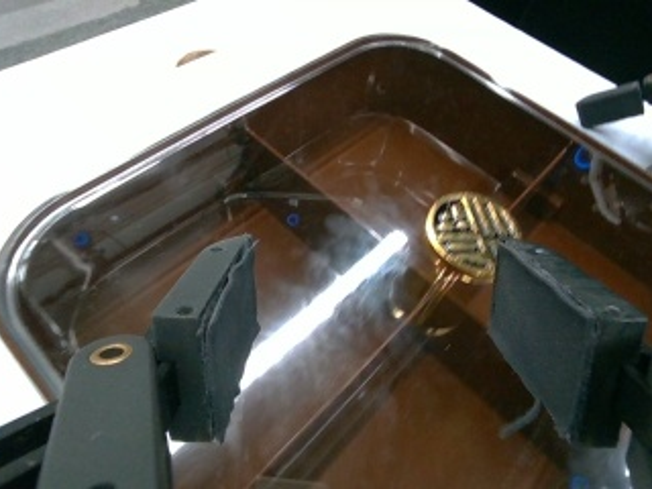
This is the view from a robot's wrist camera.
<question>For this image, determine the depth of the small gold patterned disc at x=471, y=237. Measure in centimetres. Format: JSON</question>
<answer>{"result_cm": 24.8}</answer>
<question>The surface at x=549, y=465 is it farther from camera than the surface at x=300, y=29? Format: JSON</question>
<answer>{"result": false}</answer>
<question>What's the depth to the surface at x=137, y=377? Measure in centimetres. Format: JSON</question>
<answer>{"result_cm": 6.2}</answer>
